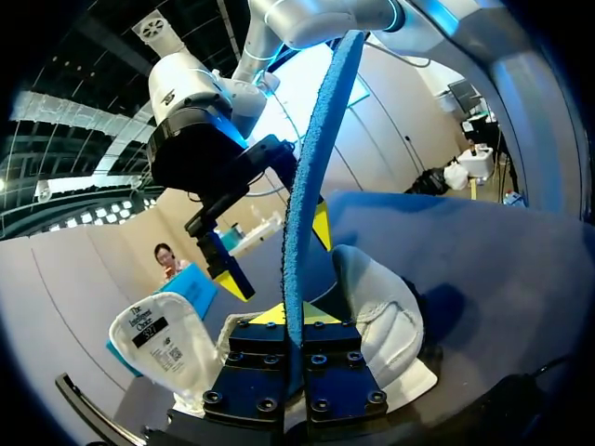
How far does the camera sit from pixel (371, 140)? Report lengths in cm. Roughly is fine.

193cm from the camera.

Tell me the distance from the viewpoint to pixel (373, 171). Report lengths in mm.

About 2053mm from the camera.

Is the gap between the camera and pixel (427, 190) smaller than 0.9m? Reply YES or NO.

NO

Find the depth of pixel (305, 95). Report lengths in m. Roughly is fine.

Close to 1.35m.

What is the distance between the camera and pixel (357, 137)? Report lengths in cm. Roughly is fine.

It's about 195cm away.

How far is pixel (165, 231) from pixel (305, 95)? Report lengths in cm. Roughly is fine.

Best guess: 246cm.

